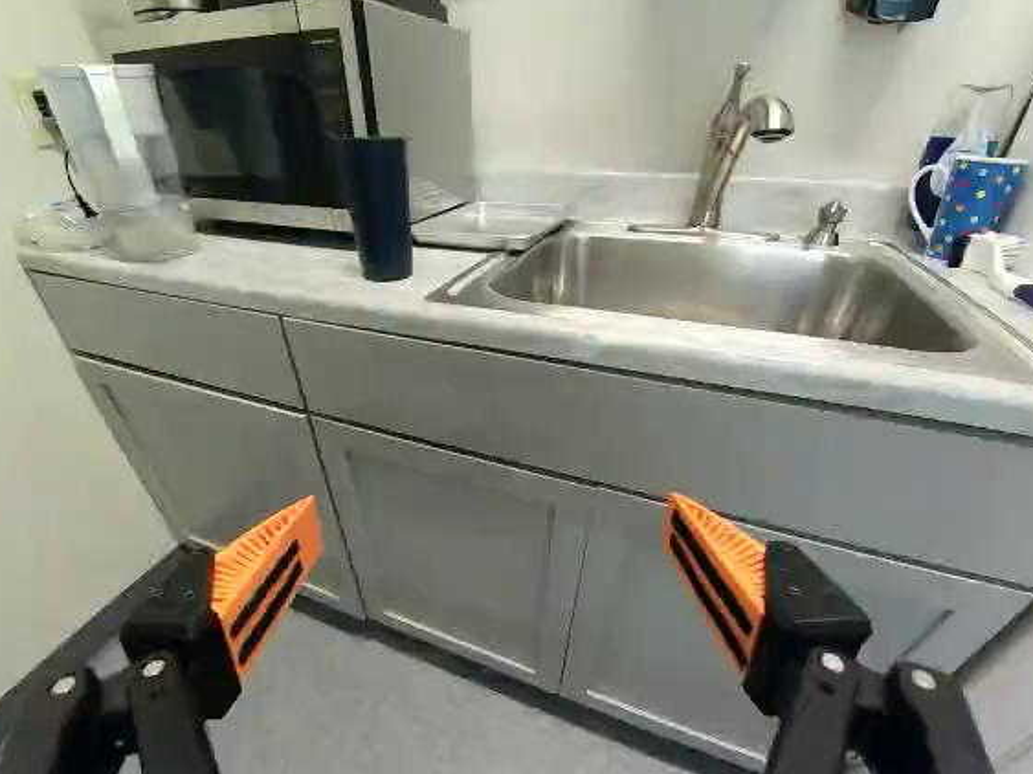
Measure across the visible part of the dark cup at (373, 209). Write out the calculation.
Actual size ≈ 7.7 cm
Edge pixels: (350, 212), (410, 206)
Apparent size = √((410 − 350)² + (212 − 206)²) = 60 px
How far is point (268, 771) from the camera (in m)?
0.854
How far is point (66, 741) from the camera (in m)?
0.089
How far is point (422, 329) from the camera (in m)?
0.527
